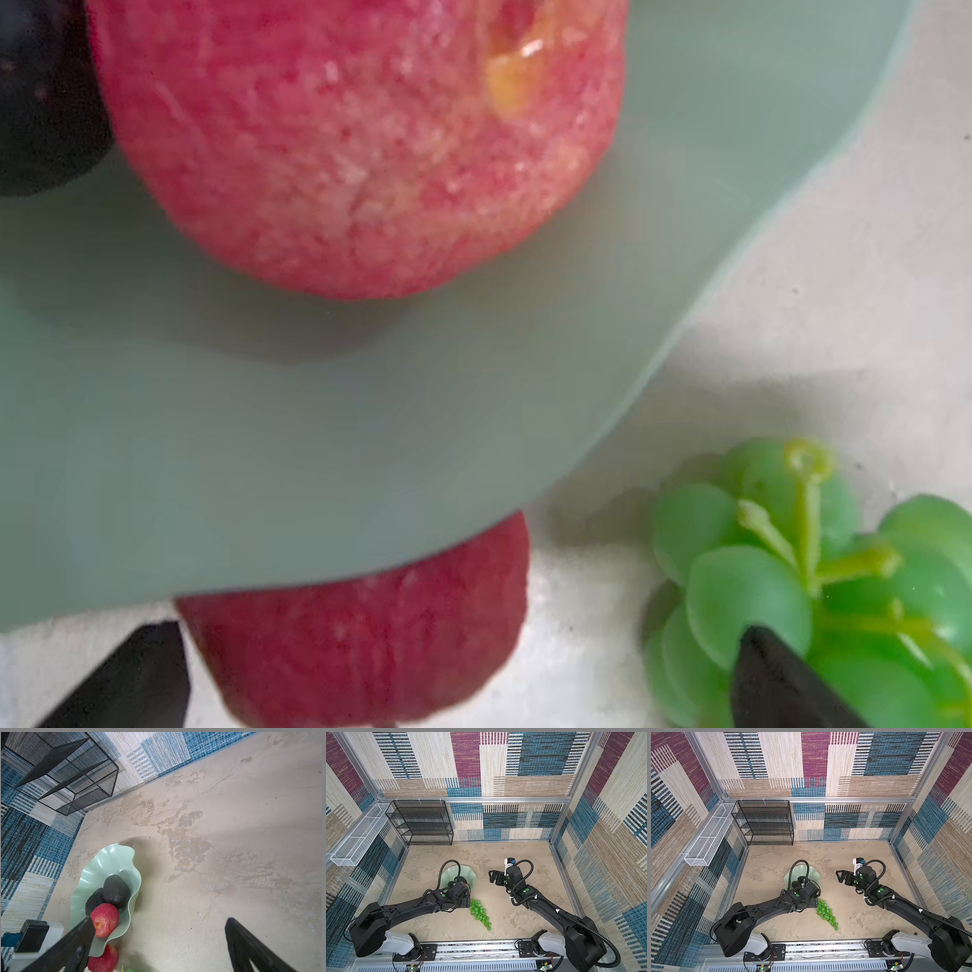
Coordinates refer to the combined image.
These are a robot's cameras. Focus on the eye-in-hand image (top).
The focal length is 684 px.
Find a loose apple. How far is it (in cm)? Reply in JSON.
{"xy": [360, 666], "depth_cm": 8.9}
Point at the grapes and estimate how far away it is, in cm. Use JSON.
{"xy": [888, 640], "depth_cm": 10.5}
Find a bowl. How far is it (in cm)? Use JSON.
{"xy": [254, 493], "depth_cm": 8.1}
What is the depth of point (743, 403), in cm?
15.2
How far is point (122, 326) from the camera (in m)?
0.105
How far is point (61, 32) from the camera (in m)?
0.077
